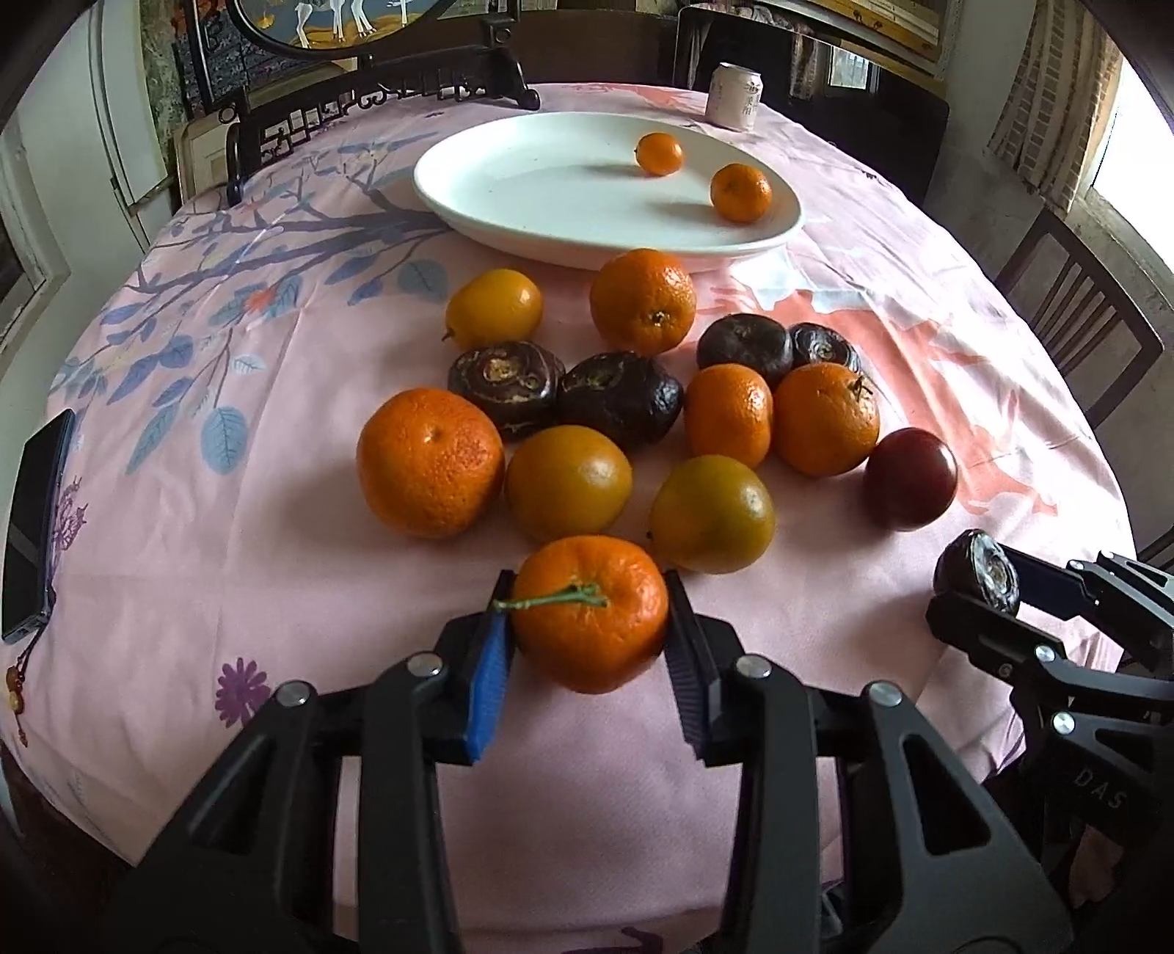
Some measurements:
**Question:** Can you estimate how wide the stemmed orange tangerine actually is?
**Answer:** About 3.7 cm

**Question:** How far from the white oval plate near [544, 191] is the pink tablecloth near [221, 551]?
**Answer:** About 27.9 cm

